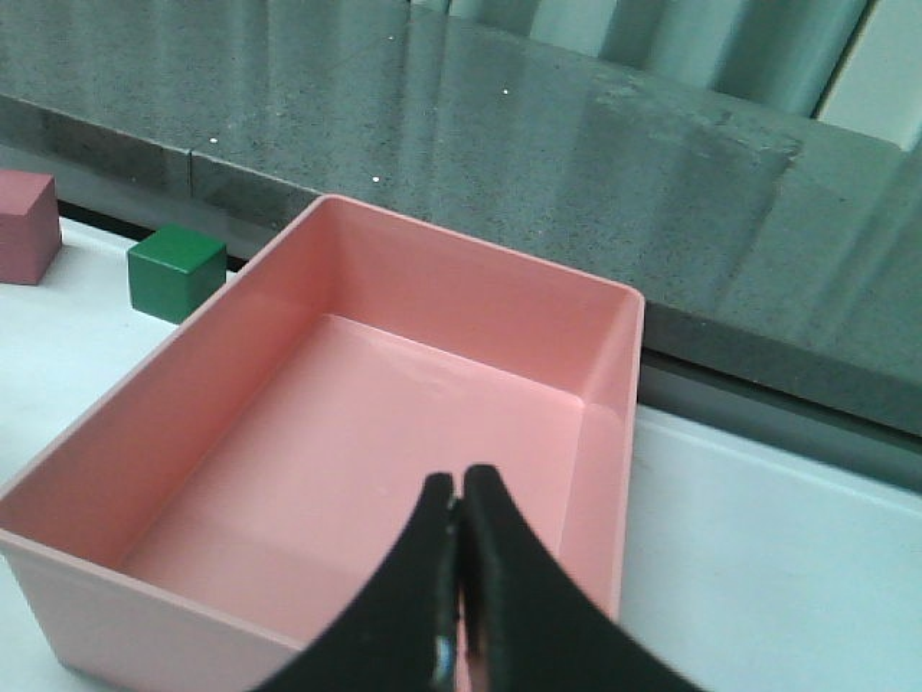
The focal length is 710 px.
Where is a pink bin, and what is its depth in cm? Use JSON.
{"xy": [360, 434], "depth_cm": 46.3}
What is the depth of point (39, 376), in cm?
45.0
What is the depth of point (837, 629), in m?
0.42
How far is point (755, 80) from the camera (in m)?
1.04
